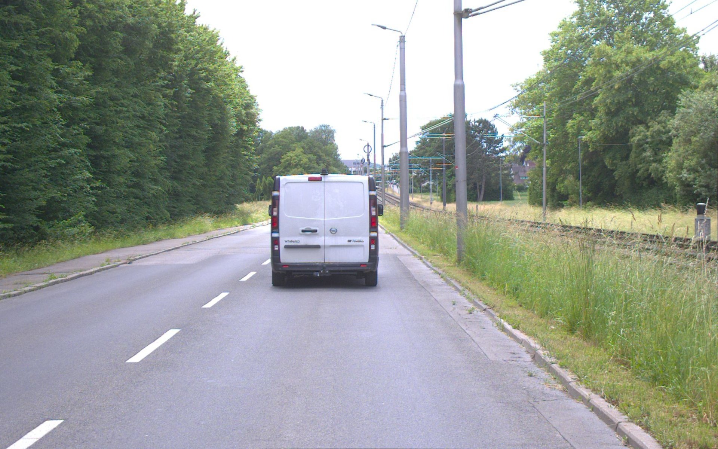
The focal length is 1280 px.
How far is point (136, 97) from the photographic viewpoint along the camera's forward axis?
52659 mm

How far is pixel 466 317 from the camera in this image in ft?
54.4

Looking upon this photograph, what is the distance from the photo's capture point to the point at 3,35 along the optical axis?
113 ft

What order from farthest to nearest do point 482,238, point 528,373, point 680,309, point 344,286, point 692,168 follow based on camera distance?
point 692,168
point 482,238
point 344,286
point 528,373
point 680,309

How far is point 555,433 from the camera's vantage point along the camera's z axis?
842cm

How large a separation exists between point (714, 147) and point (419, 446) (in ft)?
230

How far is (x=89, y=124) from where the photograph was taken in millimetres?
45617

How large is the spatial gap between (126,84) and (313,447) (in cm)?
4214

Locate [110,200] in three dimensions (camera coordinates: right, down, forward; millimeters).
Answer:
(-9729, -759, 50656)

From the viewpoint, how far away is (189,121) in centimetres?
6646

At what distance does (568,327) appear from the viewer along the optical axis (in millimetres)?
14053

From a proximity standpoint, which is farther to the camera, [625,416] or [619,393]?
[619,393]

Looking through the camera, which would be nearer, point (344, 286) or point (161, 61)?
point (344, 286)

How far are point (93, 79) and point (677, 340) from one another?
126 ft

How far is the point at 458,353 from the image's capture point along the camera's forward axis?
41.8 ft

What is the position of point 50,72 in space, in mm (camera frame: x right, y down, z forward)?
(-9041, -4338, 37819)

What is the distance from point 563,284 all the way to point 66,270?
51.3ft

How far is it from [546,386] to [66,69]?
34.7 metres

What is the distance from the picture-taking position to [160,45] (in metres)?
54.3

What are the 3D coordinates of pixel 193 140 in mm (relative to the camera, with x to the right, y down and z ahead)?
(-9143, -4418, 71927)

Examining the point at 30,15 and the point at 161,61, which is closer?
the point at 30,15

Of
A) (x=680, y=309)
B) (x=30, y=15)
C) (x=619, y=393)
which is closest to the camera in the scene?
(x=619, y=393)

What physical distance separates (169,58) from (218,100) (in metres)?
18.3
